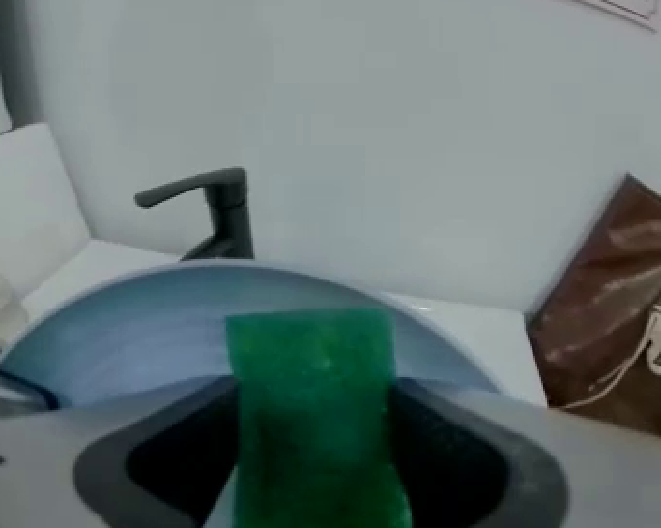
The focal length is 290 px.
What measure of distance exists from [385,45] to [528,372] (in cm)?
38.1

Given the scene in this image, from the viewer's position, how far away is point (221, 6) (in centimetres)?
23.6

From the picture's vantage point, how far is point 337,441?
0.09 meters

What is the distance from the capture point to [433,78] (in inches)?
9.67

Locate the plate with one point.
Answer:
(140, 343)

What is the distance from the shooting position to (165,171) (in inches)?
14.47

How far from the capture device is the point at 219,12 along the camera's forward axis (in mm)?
240

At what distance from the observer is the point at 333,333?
9.6cm

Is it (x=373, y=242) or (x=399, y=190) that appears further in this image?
(x=373, y=242)

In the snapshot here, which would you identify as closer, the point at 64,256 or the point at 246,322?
the point at 246,322

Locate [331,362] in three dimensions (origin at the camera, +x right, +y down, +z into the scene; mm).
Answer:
(0, 32, 94)

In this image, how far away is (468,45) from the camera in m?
0.22

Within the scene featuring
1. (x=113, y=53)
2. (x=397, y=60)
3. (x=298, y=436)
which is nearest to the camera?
(x=298, y=436)

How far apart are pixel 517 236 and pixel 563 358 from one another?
6.55 inches

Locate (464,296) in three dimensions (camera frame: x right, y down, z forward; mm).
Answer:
(181, 46, 379)

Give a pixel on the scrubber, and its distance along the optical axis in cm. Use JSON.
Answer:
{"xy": [316, 436], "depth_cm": 9.1}

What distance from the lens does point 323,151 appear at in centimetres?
31.4

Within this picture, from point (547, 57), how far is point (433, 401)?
32.0 cm

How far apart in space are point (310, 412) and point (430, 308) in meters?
0.30
